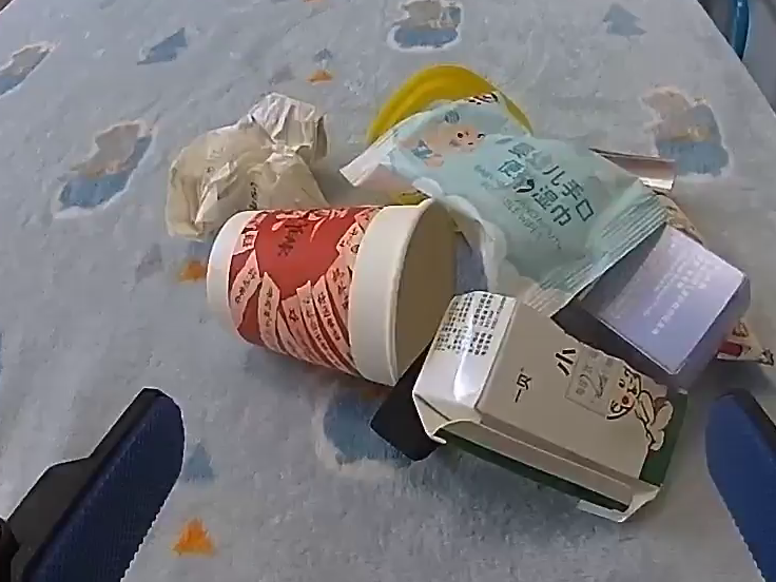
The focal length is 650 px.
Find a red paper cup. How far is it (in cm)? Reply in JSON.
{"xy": [349, 291], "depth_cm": 20.7}
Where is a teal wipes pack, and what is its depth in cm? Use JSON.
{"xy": [548, 214], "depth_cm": 21.5}
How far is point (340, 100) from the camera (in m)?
0.39
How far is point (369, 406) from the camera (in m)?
0.24
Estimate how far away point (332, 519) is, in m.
0.21
